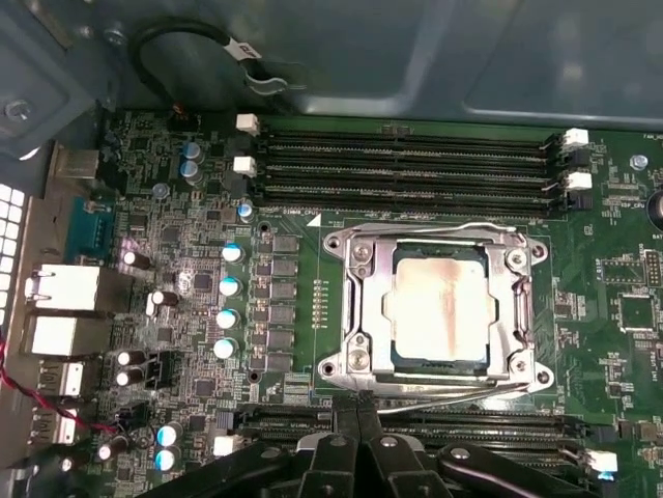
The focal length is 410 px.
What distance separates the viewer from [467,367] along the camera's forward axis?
174 mm

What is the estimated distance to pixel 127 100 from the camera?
0.19 m

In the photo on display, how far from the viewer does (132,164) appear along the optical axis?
0.19m

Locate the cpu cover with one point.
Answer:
(365,285)

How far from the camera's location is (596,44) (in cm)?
14.6

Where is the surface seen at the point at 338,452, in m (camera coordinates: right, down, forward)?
(0.002, 0.050, 0.103)

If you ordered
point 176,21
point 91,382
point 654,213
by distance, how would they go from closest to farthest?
point 176,21, point 91,382, point 654,213

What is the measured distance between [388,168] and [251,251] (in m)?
0.07

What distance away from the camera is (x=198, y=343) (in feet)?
0.59

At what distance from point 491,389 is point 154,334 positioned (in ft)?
0.49

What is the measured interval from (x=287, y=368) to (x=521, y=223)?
125 millimetres

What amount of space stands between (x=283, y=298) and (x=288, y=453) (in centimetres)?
8.0

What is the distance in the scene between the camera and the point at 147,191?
0.19 meters

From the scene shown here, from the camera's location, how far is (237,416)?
15.9cm

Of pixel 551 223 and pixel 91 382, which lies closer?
pixel 91 382

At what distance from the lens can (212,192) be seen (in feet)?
0.62

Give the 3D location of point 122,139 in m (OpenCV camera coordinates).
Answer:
(-0.099, -0.055, 0.196)

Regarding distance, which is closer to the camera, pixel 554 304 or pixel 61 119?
pixel 61 119

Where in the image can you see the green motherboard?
[612,259]
